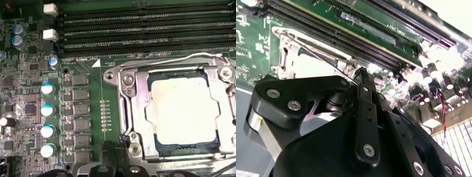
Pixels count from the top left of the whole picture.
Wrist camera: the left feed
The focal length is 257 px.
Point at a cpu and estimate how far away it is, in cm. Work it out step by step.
Location: (180, 110)
Opposite edges: (145, 112), (218, 110)
Apparent span = √((218 - 145)² + (112 - 110)²) = 73 px
True span ≈ 5.0 cm
Depth = focal length · true span / apparent span = 257 · 5.0 / 73 = 17.6 cm
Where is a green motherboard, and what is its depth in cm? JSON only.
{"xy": [86, 88], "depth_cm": 18.7}
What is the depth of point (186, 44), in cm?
19.3
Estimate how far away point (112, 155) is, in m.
0.135
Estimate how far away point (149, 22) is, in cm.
19.9
